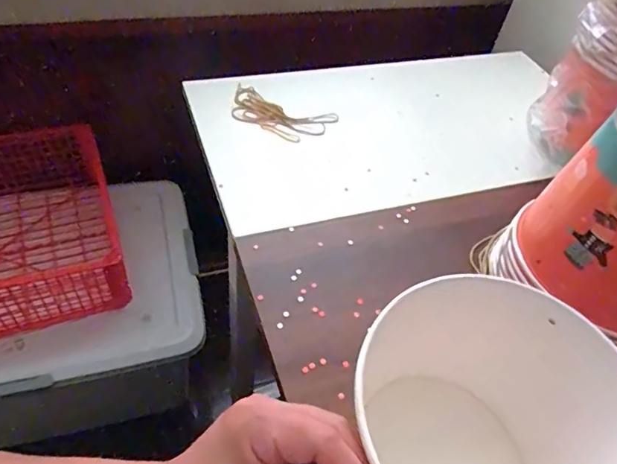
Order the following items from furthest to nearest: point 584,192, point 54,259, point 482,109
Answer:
point 54,259, point 482,109, point 584,192

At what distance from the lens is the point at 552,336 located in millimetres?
310

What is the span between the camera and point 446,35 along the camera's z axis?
3.554 ft

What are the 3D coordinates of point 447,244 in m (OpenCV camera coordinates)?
(0.147, 0.013, 0.506)

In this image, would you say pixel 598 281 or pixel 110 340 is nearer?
pixel 598 281

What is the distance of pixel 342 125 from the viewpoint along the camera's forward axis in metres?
0.632

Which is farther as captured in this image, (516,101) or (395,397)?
(516,101)

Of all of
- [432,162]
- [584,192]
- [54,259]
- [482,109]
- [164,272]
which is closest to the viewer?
[584,192]

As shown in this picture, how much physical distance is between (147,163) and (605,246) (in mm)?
878

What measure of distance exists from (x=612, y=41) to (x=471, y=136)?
19.0 centimetres

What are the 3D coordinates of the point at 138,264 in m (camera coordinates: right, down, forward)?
(-0.375, 0.072, 1.057)

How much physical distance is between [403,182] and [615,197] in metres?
0.248

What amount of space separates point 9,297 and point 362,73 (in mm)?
673

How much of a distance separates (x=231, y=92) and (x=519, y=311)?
47.7 cm

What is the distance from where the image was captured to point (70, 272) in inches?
32.10

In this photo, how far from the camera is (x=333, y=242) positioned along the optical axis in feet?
1.618

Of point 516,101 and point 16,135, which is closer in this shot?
point 516,101

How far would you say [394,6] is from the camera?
1.044m

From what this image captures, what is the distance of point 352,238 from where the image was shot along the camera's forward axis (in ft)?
1.640

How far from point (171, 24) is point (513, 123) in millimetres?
592

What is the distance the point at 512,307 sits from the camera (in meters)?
0.321

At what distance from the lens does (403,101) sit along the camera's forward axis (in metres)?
0.672

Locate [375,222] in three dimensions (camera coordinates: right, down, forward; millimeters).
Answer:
(73, -11, 522)
